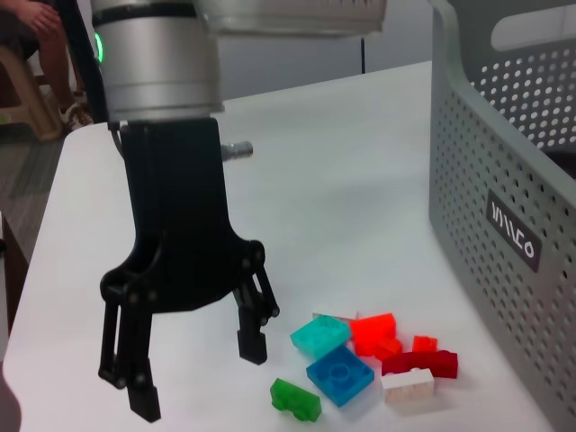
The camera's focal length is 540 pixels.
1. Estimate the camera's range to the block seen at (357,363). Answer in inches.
It's about 14.2 in away.
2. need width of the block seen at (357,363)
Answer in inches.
My estimate is 1.3 in.
